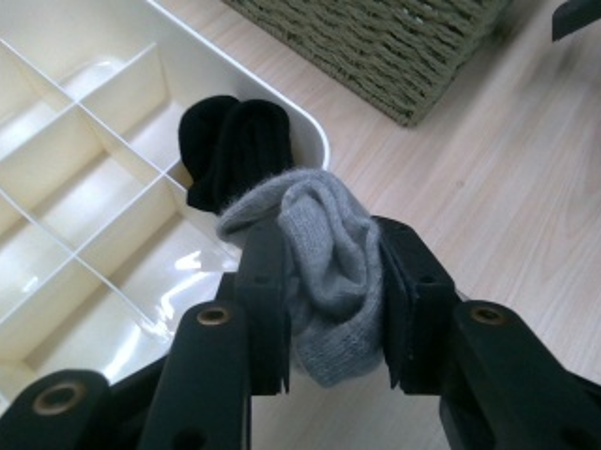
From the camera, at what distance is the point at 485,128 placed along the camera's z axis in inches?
12.05

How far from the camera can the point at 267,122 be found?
19.9cm

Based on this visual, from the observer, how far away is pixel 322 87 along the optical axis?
0.298 m

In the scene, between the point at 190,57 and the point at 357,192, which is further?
the point at 357,192

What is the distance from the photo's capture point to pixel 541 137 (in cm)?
31.0

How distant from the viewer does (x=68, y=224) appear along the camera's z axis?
0.769ft

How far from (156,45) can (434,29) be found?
157mm

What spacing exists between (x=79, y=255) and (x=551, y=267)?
11.12 inches

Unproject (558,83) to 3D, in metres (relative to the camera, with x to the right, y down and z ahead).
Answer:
(0.209, -0.115, 0.333)

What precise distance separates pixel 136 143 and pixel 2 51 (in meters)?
0.085

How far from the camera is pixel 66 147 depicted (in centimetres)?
22.4

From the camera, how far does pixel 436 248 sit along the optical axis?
0.265m

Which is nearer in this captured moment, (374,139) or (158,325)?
(158,325)

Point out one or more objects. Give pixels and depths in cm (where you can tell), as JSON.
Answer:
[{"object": "black rolled sock", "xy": [239, 149], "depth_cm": 19.4}, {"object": "rolled grey sock", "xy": [325, 272]}]

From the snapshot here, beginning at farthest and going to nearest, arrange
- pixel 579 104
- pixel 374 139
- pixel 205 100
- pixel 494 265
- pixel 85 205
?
pixel 579 104
pixel 374 139
pixel 494 265
pixel 85 205
pixel 205 100

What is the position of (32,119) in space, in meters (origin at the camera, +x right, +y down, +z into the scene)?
(-0.171, -0.068, 0.253)

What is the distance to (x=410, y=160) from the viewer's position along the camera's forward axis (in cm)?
28.6

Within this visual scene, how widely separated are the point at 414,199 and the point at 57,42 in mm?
248
